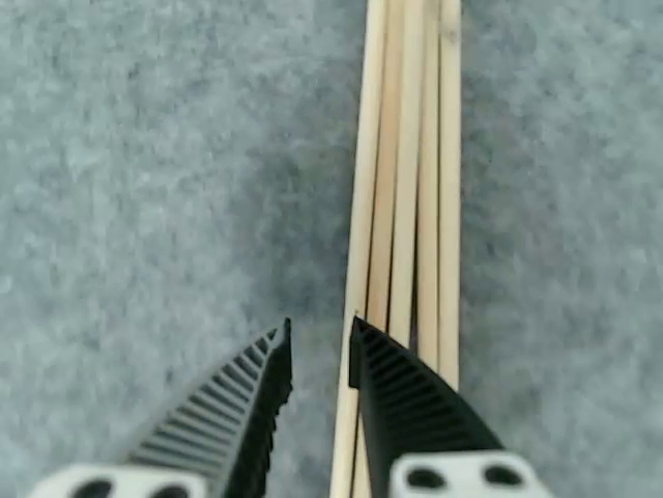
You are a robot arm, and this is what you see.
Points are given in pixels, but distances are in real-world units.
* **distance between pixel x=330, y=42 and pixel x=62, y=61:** 7.7 cm.
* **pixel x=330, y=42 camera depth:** 13.2 cm.
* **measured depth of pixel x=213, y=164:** 13.5 cm.
